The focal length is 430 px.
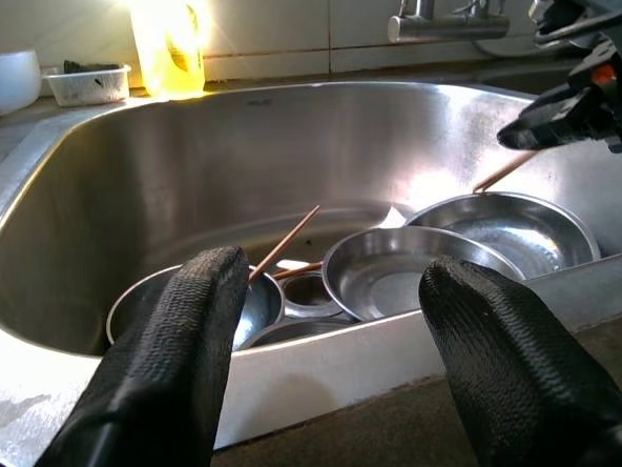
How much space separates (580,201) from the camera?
398mm

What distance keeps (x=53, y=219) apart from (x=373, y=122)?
41.4 centimetres

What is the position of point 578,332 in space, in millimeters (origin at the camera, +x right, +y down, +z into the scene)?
(75, 28, 121)

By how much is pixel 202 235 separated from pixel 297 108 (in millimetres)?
208

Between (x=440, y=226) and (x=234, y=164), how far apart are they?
0.894 ft

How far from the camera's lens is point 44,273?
0.247 meters

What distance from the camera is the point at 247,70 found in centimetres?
58.9

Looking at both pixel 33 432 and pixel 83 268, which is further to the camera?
pixel 83 268

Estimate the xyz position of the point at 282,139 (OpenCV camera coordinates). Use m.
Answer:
(-0.039, -0.127, 0.575)

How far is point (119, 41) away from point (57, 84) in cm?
11.2

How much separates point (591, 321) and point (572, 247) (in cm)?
30.6

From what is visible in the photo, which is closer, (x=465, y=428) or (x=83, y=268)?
(x=465, y=428)

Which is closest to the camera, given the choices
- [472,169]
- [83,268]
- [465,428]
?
[465,428]

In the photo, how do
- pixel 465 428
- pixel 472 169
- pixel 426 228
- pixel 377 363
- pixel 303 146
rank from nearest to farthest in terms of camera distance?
pixel 465 428 < pixel 377 363 < pixel 426 228 < pixel 472 169 < pixel 303 146

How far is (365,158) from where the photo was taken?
596mm

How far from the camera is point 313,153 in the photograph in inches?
23.36

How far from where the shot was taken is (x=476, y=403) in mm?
79

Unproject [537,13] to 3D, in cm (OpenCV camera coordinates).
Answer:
(12.6, -12.2, 23.6)

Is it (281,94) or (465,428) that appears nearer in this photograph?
(465,428)

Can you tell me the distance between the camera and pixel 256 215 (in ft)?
1.914

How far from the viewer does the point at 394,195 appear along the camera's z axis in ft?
1.965

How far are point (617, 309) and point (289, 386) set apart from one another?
10.2cm

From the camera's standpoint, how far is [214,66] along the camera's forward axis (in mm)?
573
